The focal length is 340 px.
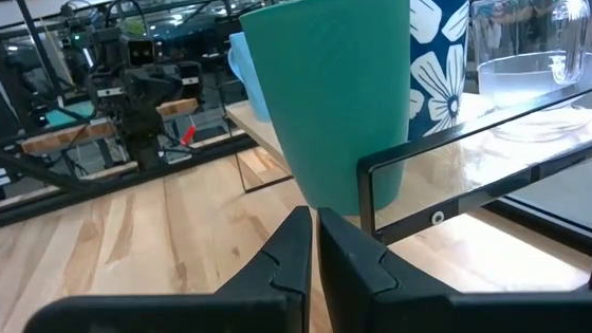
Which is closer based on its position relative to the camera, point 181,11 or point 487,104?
point 487,104

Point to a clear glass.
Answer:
(544, 52)

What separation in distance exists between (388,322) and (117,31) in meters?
0.620

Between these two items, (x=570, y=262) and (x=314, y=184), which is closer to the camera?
(x=314, y=184)

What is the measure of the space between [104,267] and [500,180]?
45.3 centimetres

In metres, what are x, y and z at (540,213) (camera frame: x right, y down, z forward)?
(0.239, 0.045, 0.336)

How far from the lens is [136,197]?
0.634 m

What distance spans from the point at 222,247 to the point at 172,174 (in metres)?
0.331

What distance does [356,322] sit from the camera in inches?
2.86

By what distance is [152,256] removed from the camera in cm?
43.9

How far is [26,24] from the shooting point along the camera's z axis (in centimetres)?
225.6

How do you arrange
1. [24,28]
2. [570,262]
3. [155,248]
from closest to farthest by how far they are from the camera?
[570,262], [155,248], [24,28]

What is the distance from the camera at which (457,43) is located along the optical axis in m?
0.221

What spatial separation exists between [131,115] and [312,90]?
619 millimetres

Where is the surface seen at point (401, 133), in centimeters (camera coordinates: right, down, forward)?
(5.0, -1.6, 16.4)

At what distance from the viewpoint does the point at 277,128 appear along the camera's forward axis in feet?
0.562

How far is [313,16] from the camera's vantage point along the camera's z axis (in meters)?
0.130

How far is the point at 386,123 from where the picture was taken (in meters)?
0.154
